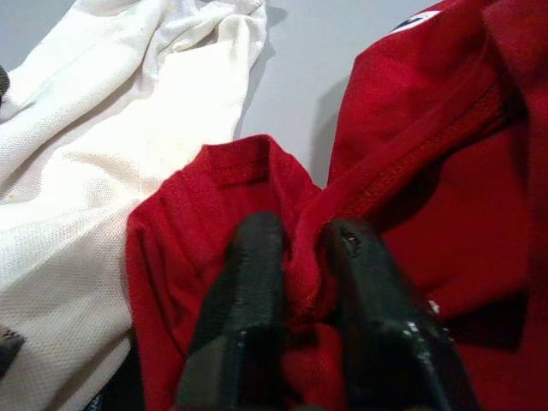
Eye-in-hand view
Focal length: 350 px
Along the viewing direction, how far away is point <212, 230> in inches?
4.1in

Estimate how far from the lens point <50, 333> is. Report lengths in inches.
3.0in

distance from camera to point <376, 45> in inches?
5.7in

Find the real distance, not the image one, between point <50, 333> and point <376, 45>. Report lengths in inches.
5.9in

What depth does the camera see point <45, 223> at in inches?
3.5in

